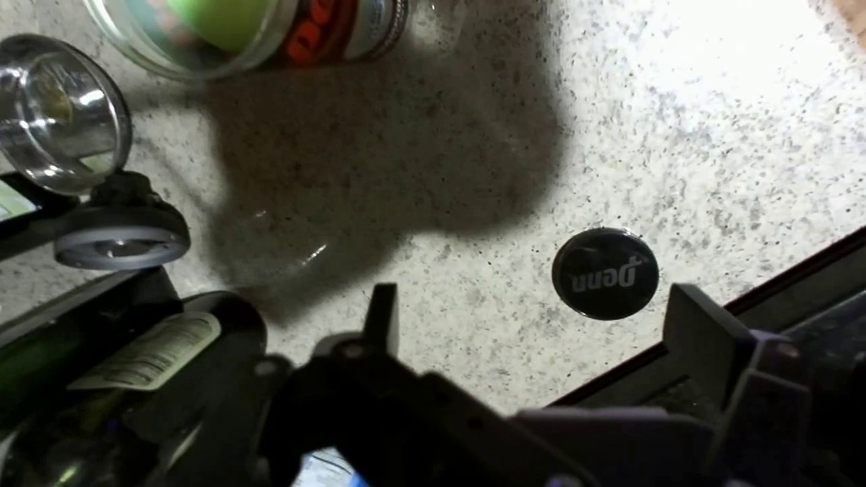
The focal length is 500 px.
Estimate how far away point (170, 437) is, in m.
0.36
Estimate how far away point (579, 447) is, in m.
0.09
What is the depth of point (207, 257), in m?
0.47
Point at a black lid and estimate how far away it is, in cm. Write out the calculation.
Pixel: (605, 274)
Opposite edges: (551, 273), (659, 273)
Apparent span = 659 - 551 = 108 px
Actual span ~ 8.0 cm
Distance = focal length * actual span / apparent span = 500 * 8.0 / 108 = 37.0 cm
